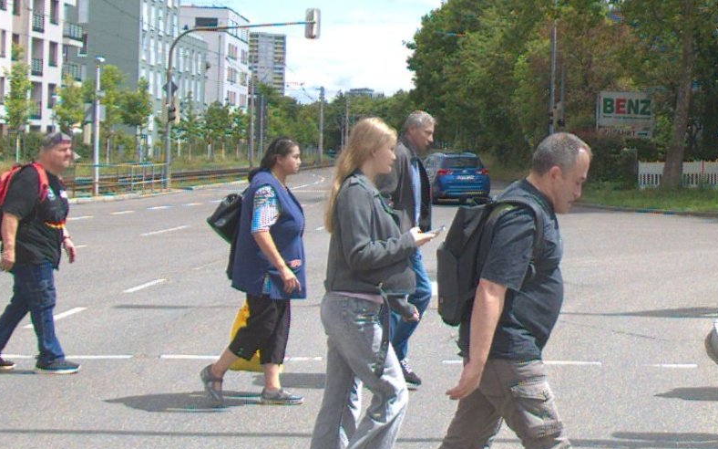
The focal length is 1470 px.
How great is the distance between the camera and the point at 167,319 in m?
13.6

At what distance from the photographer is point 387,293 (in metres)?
6.19

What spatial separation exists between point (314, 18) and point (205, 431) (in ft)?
150

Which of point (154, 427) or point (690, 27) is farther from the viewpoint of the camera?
point (690, 27)

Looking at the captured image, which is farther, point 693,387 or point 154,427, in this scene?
point 693,387

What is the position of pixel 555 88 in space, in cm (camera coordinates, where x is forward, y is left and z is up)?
(5710, -767, 507)

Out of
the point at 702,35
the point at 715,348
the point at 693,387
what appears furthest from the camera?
the point at 702,35

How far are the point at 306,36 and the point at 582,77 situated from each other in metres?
12.2

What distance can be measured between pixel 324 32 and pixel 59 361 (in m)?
43.7

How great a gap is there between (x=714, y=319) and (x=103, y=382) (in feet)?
20.3

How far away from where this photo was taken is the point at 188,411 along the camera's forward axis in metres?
9.06

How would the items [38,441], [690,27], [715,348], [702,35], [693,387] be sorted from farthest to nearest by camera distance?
1. [702,35]
2. [690,27]
3. [715,348]
4. [693,387]
5. [38,441]

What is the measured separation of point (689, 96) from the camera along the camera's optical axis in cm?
4552

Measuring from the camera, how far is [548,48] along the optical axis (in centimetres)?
6012

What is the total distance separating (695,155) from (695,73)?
2.88 m

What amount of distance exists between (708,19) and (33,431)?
1557 inches

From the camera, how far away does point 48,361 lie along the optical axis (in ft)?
34.4

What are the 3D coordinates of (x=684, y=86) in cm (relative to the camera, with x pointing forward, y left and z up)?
(4564, -1027, 415)

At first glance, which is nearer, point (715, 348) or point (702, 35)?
point (715, 348)

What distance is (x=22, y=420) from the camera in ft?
28.8

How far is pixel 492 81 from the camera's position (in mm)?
63831

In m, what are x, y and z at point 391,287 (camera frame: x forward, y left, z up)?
(6.17, -0.14, -0.25)

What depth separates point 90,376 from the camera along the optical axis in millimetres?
10357
